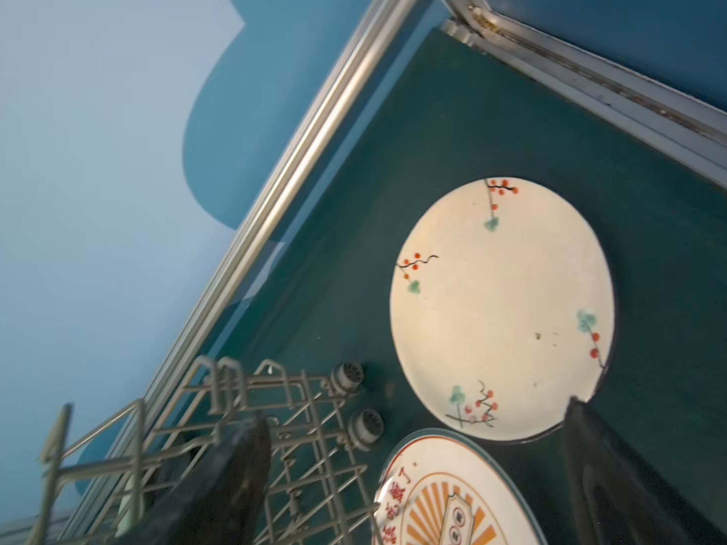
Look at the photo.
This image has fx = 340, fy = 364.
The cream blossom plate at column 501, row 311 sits 8 inches from the gripper's fingertips.
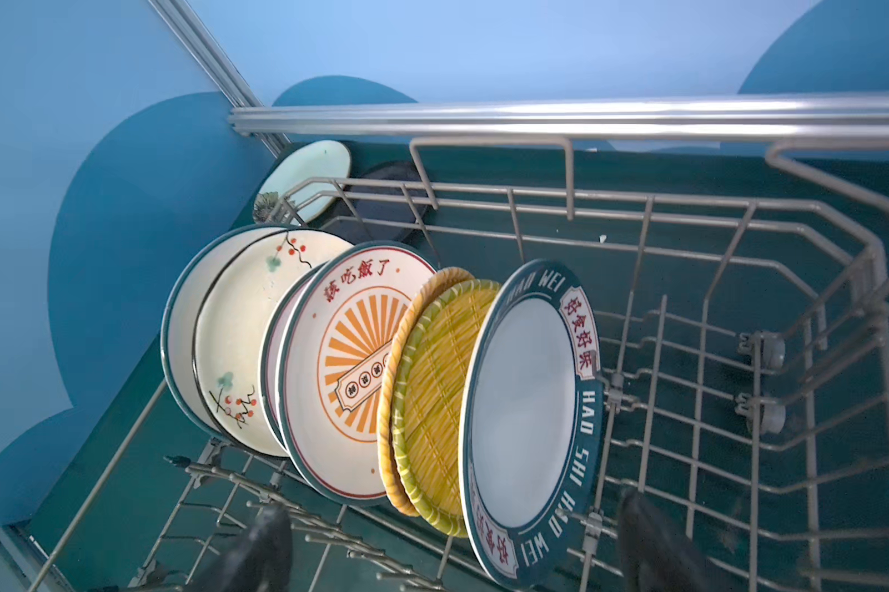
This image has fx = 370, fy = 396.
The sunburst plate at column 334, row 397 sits 8 inches from the gripper's fingertips.
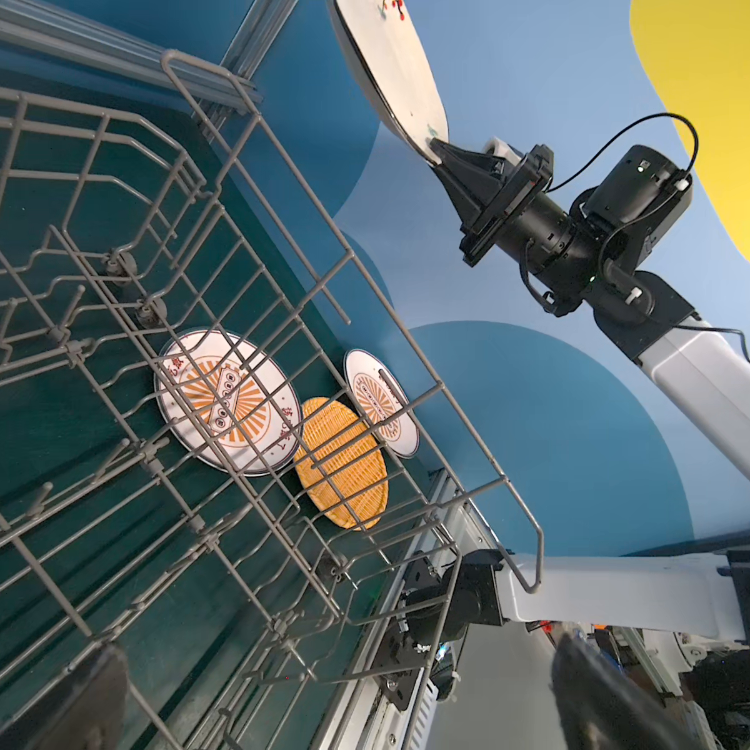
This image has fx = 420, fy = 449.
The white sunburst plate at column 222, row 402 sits 15 inches from the gripper's fingertips.
